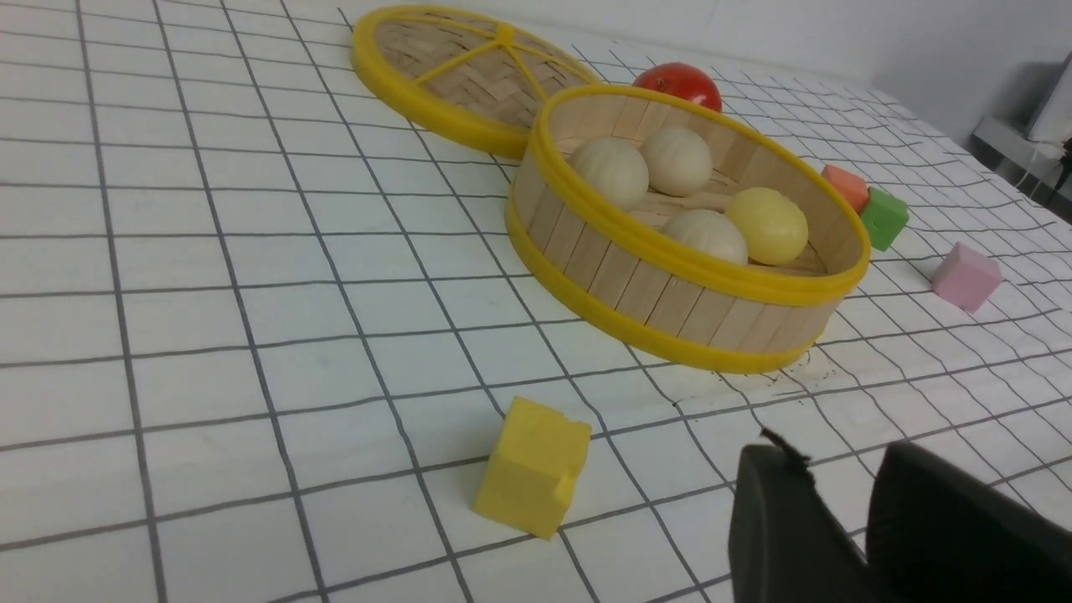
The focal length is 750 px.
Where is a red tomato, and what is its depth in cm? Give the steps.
Pixel: (675, 78)
Edge pixels: (647, 70), (719, 93)
Span in pixels = √((719 - 647)² + (93 - 70)²) = 76 px
Actual span ≈ 5.9 cm
Depth = focal length · actual span / span in pixels = 750 · 5.9 / 76 = 58.2 cm
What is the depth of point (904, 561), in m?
0.102
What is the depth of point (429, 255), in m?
0.419
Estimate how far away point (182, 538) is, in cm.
25.2
